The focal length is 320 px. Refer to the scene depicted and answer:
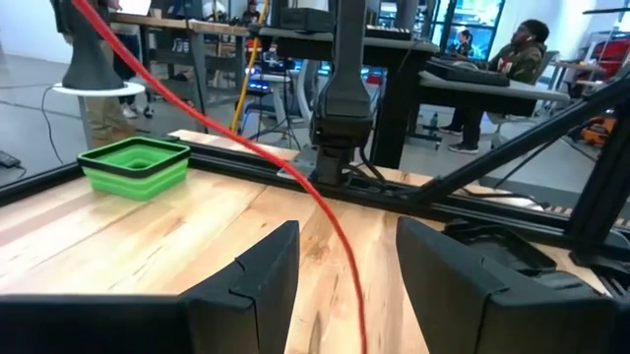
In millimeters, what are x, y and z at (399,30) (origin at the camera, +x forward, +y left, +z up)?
(1123, -288, 528)

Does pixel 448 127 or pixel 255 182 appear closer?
pixel 255 182

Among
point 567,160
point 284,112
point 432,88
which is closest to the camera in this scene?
point 432,88

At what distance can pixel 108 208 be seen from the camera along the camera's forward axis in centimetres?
41.6

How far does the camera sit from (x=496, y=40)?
4380mm

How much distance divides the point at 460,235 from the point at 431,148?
10.521ft

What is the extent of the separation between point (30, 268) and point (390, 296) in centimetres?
35.5

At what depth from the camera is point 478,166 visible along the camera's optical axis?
1.421 feet

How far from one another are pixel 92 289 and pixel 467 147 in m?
3.63

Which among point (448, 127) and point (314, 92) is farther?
point (448, 127)

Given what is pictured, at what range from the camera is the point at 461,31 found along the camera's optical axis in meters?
4.40

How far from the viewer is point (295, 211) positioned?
0.46m

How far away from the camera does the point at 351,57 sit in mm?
440

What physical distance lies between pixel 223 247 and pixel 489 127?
3.99 m

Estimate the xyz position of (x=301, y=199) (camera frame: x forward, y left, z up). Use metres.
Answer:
(0.497, 0.025, -0.030)

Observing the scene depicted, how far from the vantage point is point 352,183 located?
1.735 feet

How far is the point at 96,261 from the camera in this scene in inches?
12.85

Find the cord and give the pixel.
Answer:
(344, 242)
